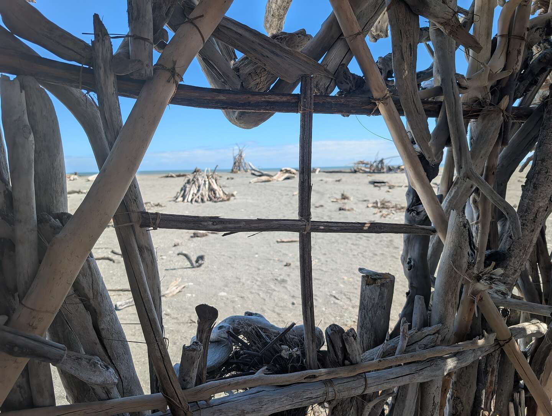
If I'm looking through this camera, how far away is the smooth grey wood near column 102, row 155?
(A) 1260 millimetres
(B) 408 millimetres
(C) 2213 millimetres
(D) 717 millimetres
(A) 1260 millimetres
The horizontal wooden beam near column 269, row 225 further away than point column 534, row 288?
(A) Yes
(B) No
(B) No
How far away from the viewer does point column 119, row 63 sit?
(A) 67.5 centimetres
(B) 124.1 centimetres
(B) 124.1 centimetres
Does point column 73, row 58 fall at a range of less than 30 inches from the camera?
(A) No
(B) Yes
(A) No
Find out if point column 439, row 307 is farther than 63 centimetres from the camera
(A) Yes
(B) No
(A) Yes
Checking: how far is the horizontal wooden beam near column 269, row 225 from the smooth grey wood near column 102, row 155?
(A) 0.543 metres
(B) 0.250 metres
(A) 0.543 metres
